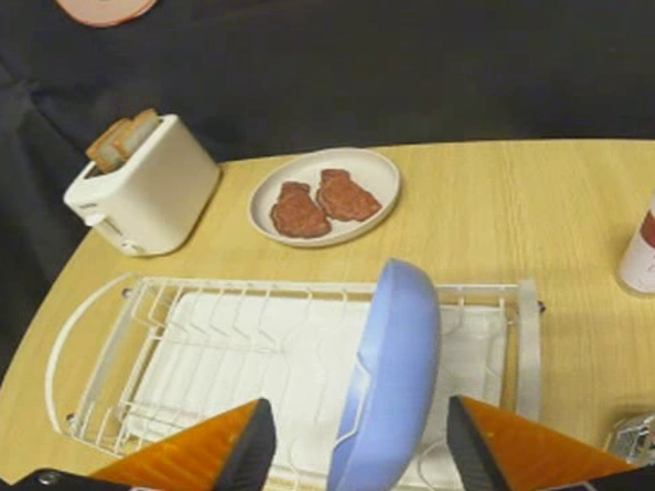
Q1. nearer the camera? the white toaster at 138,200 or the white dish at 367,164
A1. white toaster

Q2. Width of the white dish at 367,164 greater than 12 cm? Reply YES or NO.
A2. YES

